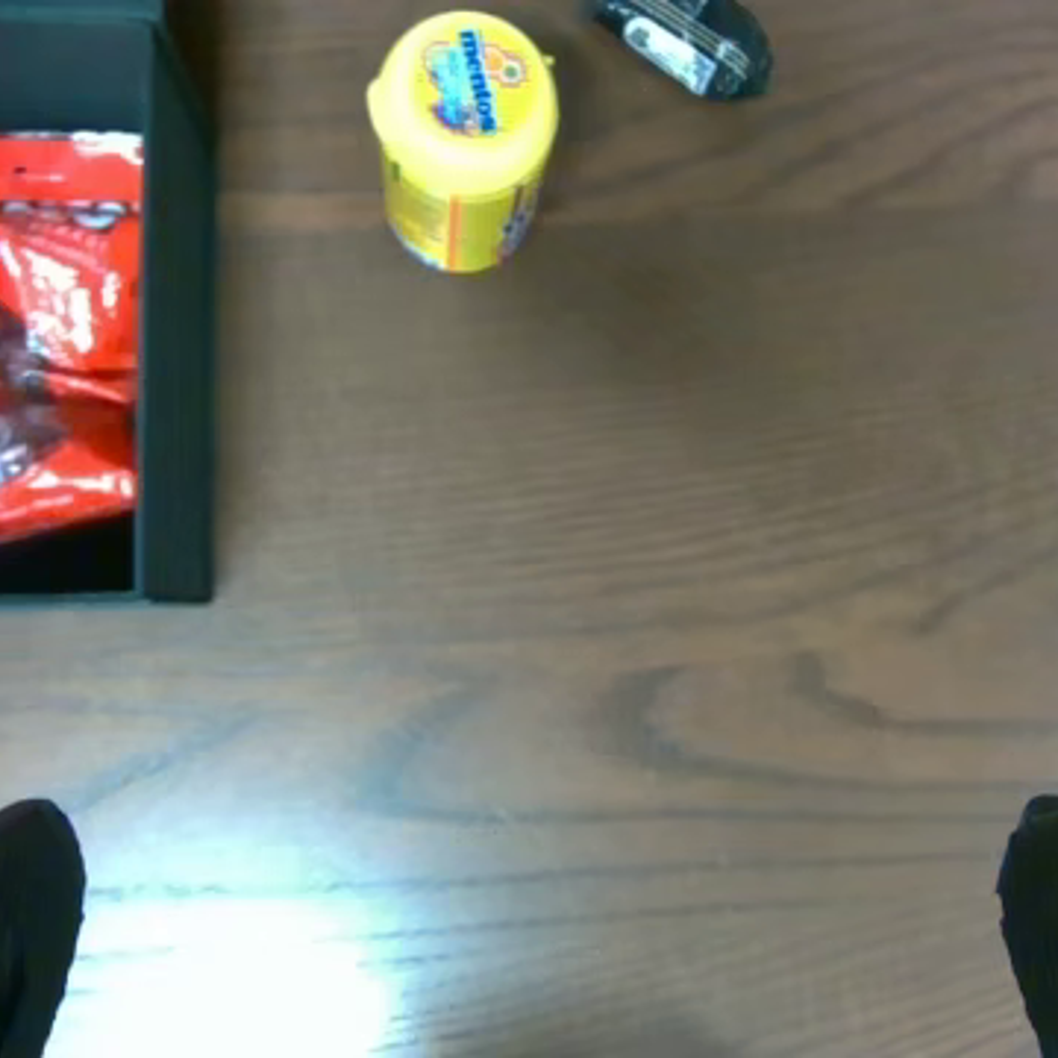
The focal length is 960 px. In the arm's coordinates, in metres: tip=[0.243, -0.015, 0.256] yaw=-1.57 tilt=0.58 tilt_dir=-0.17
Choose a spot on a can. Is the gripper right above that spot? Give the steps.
Can: at (462, 92)
Spot straight below the gripper: (458, 715)
Gap right in the picture ≈ -0.006 m
Gap up in the picture ≈ 0.190 m
Picture right, in the arm's axes = (cos(yaw), sin(yaw)) = (cos(-1.57), sin(-1.57)) = (0.001, -1.000)
Picture up, in the arm's axes = (-sin(yaw), cos(yaw)) = (1.000, 0.001)
Move = gap right × picture right + gap up × picture up = -0.006 × (0.001, -1.000) + 0.190 × (1.000, 0.001) = (0.190, 0.006) m
Goal = tip + move = (0.243, -0.015) + (0.190, 0.006) = (0.433, -0.009) m
Distance to move = √(0.190² + 0.006²) = 0.190 m
Lined up (within 0.02 m)? 0.190 ≥ 0.02, so no
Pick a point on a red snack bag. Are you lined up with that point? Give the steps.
Red snack bag: at (4, 207)
Spot straight below the gripper: (458, 715)
Gap right in the picture ≈ -0.160 m
Gap up in the picture ≈ 0.171 m
Picture right, in the arm's axes = (cos(yaw), sin(yaw)) = (cos(-1.57), sin(-1.57)) = (0.001, -1.000)
Picture up, in the arm's axes = (-sin(yaw), cos(yaw)) = (1.000, 0.001)
Move = gap right × picture right + gap up × picture up = -0.160 × (0.001, -1.000) + 0.171 × (1.000, 0.001) = (0.171, 0.160) m
Goal = tip + move = (0.243, -0.015) + (0.171, 0.160) = (0.414, 0.145) m
Distance to move = √(0.171² + 0.160²) = 0.234 m
Lined up (within 0.02 m)? 0.234 ≥ 0.02, so no
